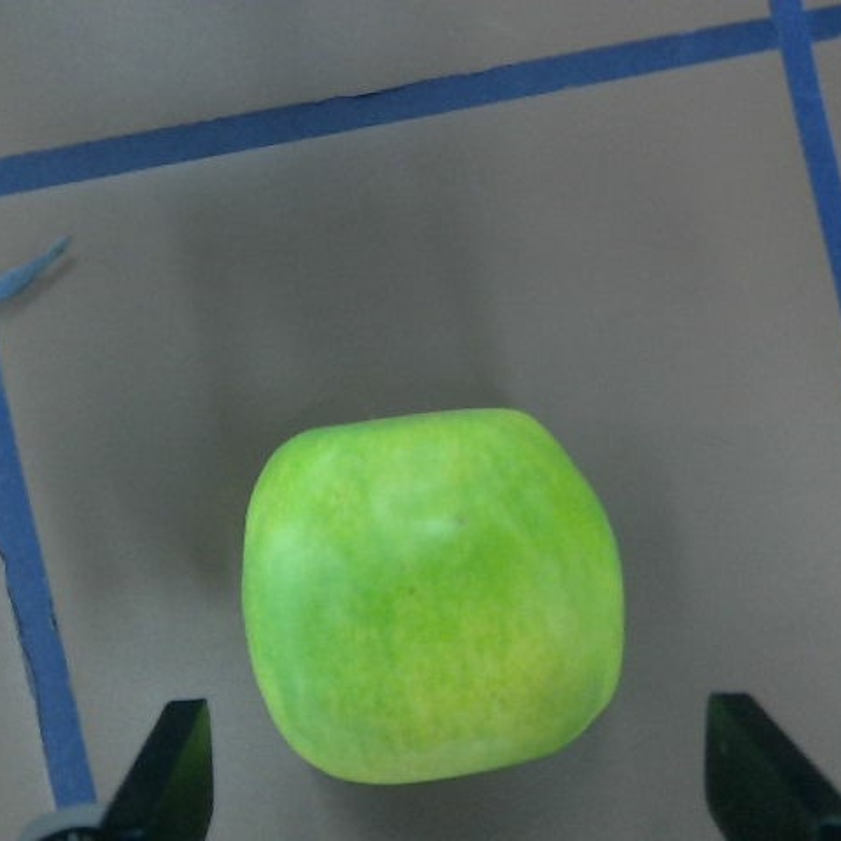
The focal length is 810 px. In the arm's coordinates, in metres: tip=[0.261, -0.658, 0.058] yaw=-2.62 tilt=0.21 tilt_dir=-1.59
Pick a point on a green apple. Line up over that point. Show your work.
Green apple: pixel (435, 594)
Where the gripper would land: (451, 711)
Offset right in the image ≈ -0.004 m
Offset up in the image ≈ 0.024 m
Image right, in the arm's axes = (cos(yaw), sin(yaw)) = (cos(-2.62), sin(-2.62)) = (-0.867, -0.498)
Image up, in the arm's axes = (-sin(yaw), cos(yaw)) = (0.498, -0.867)
Move = offset right * image right + offset up * image up = -0.004 * (-0.867, -0.498) + 0.024 * (0.498, -0.867) = (0.015, -0.019) m
Target = tip + move = (0.261, -0.658) + (0.015, -0.019) = (0.276, -0.677) m
Length of the move = sqrt(0.015^2 + (-0.019)^2) = 0.024 m
Already lined up (within 0.02 m)? 0.024 >= 0.02, so no
